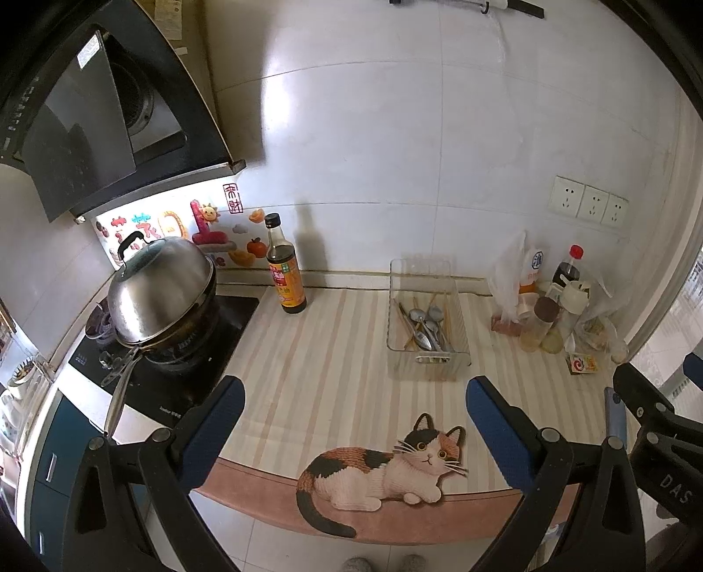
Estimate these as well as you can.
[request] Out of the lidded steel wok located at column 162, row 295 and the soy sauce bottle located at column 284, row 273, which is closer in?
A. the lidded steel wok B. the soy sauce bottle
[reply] A. the lidded steel wok
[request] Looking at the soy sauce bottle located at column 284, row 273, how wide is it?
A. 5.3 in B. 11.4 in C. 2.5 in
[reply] C. 2.5 in
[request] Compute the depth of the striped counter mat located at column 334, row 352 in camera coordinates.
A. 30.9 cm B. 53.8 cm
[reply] B. 53.8 cm
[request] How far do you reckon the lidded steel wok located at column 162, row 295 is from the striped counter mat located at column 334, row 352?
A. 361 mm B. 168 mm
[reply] A. 361 mm
